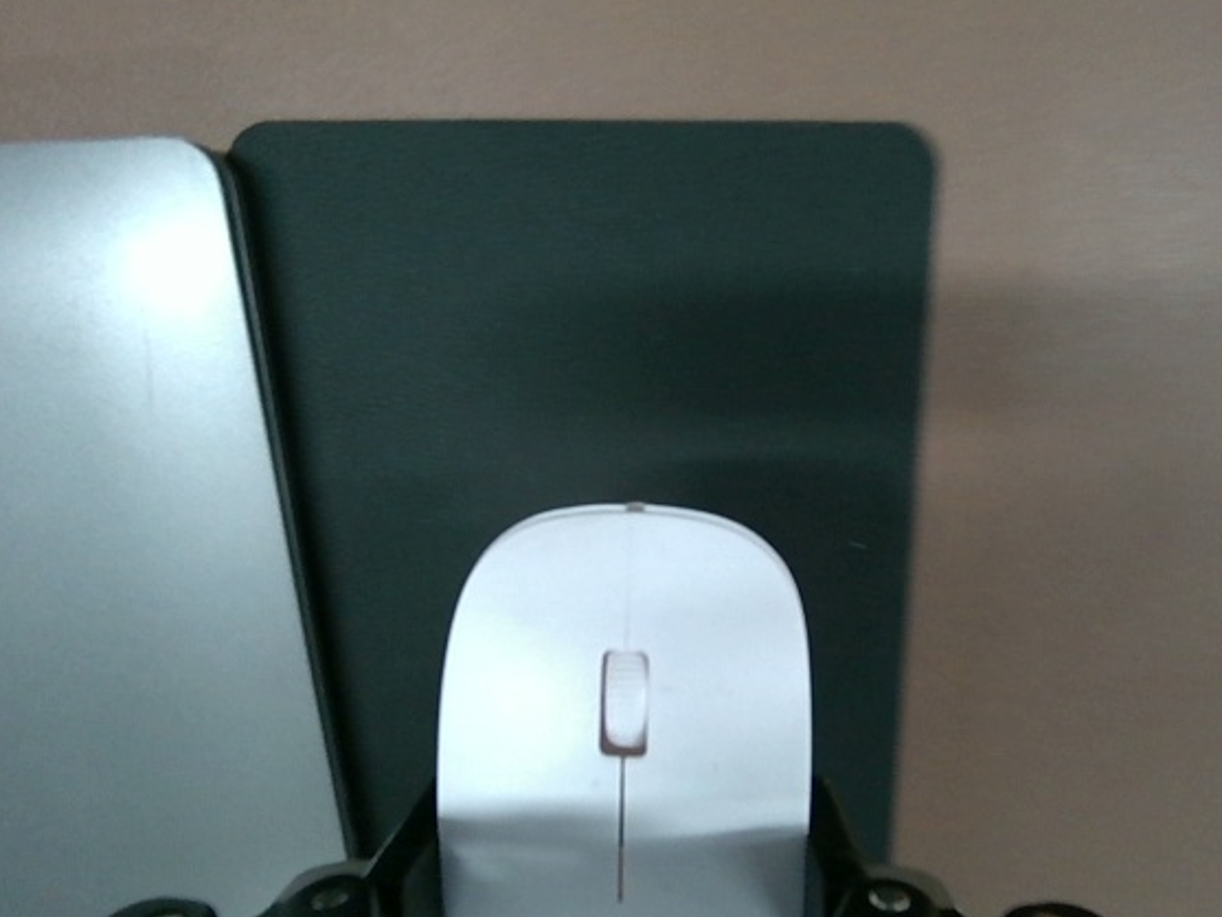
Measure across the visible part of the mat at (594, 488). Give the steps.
Physical size ≈ 15.5 cm
Edge pixels: (292, 486), (912, 491)
Size in the image = √((912 - 292)² + (491 - 486)²) = 620 px
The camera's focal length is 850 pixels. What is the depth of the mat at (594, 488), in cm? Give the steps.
Depth = focal length · physical size / size in the image = 850 · 15.5 / 620 = 21.2 cm
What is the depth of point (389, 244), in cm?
19.6
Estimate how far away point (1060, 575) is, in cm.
22.4
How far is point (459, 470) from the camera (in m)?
0.21
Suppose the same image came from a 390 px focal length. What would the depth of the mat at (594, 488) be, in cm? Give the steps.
Depth = focal length · physical size / size in the image = 390 · 15.5 / 620 = 9.8 cm
